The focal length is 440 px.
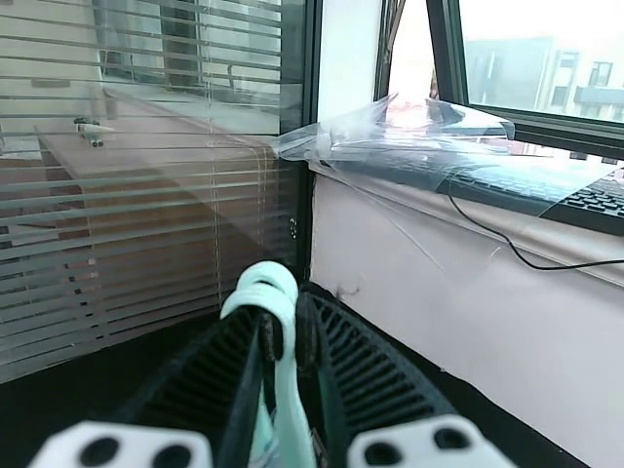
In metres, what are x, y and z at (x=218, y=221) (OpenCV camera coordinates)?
(-0.143, -0.011, 0.688)

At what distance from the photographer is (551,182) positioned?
19.08 inches

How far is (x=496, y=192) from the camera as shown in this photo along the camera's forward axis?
1.598ft

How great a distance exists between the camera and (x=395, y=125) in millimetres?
670

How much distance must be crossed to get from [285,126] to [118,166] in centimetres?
26.1

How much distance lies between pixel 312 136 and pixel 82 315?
0.412 meters

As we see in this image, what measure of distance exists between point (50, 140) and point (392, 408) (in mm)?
551

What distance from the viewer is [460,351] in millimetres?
585

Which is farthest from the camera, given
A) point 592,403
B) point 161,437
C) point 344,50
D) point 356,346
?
point 344,50

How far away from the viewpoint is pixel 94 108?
533 millimetres

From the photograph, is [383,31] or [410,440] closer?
[410,440]

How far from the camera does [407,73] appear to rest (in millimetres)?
769

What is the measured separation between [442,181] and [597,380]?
268mm

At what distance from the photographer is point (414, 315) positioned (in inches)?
24.80

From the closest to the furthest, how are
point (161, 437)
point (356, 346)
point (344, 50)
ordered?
point (161, 437) → point (356, 346) → point (344, 50)

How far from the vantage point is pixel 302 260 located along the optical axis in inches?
31.96

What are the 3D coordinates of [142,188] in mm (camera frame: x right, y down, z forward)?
(-228, -54, 599)

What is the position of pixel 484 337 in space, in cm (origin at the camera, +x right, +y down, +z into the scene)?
(21.6, 13.6, 55.2)

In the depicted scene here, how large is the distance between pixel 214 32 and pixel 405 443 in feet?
2.014

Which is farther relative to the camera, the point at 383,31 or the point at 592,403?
the point at 383,31

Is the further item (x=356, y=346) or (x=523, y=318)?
(x=523, y=318)

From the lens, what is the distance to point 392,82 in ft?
2.515

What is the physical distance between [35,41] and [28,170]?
14.2 cm
